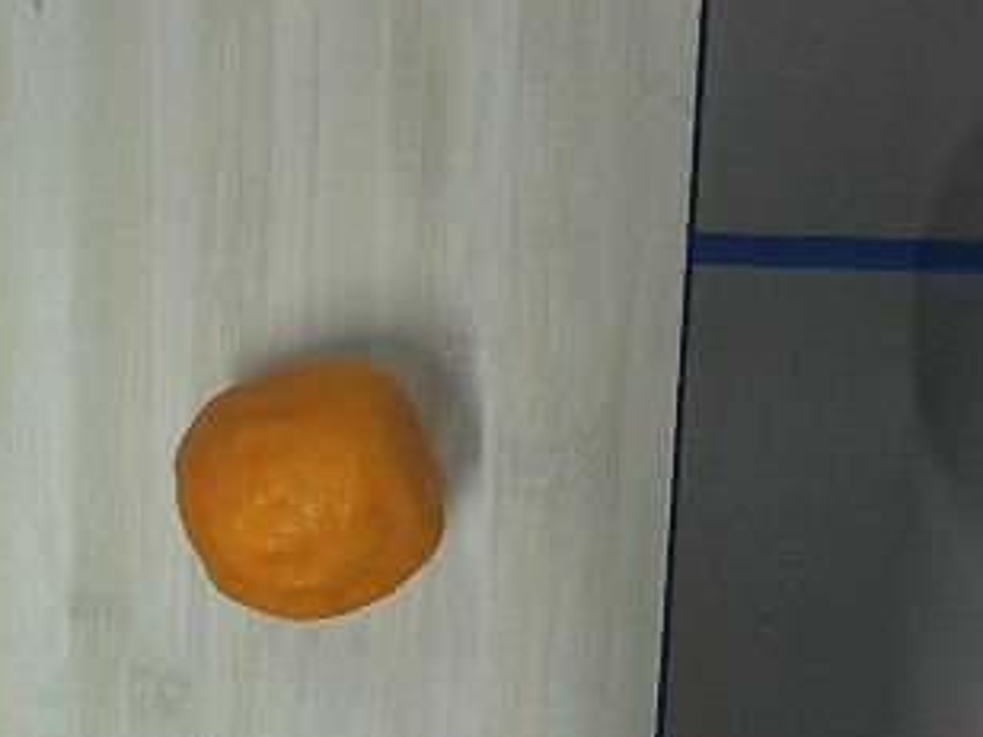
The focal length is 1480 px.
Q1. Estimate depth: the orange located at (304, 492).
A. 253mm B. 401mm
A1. B

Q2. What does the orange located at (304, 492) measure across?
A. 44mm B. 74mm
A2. B

